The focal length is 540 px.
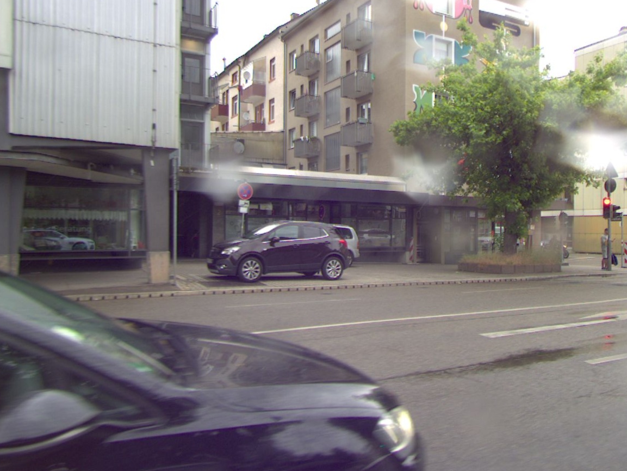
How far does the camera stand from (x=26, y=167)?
12.9m

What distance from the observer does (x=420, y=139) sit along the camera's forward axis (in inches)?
760

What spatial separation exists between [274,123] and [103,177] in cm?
2700

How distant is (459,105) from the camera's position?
1910 centimetres

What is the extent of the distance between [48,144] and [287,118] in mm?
28349

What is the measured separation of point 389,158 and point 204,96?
1088 centimetres

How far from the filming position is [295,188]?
71.7 ft

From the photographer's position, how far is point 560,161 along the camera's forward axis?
21.6m

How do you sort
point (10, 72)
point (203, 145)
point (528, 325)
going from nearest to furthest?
point (528, 325), point (10, 72), point (203, 145)

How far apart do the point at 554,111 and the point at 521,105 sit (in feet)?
4.38

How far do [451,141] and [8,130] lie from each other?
14529 mm

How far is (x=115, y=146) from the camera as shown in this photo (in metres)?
14.0

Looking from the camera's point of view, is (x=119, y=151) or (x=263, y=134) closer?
(x=119, y=151)

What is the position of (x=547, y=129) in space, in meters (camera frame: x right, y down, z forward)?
(7.79, -3.41, 17.43)

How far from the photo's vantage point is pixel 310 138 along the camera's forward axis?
35.4m

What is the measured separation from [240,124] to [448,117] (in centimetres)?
2939

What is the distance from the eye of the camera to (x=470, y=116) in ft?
59.5

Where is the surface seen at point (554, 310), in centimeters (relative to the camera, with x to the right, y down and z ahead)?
(413, 122, 902)

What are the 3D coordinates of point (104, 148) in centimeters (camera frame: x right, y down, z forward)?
(-547, -220, 1421)

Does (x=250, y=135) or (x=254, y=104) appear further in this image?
(x=254, y=104)

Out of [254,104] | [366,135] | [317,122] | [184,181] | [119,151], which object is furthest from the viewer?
[254,104]

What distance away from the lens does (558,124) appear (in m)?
18.1
